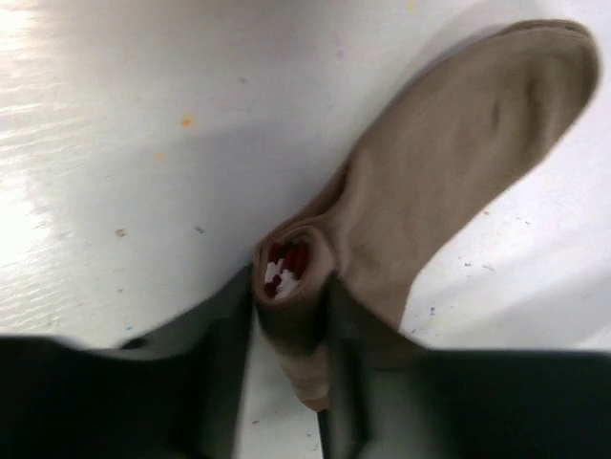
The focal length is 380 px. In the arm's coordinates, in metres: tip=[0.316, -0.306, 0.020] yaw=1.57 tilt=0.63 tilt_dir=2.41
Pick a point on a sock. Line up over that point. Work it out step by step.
Sock: pixel (458, 163)
Where the gripper would land: (289, 276)
Offset right in the picture ≈ 0.085 m
Offset up in the picture ≈ 0.037 m
Picture right, in the arm's axes = (cos(yaw), sin(yaw)) = (cos(1.57), sin(1.57)) = (0.001, 1.000)
Picture up, in the arm's axes = (-sin(yaw), cos(yaw)) = (-1.000, 0.001)
Move = offset right · picture right + offset up · picture up = 0.085 · (0.001, 1.000) + 0.037 · (-1.000, 0.001) = (-0.037, 0.085) m
New position = tip + move = (0.316, -0.306) + (-0.037, 0.085) = (0.279, -0.221) m
Length of the move = √((-0.037)² + 0.085²) = 0.093 m
Lined up before the move (within 0.02 m)? 0.093 ≥ 0.02, so no
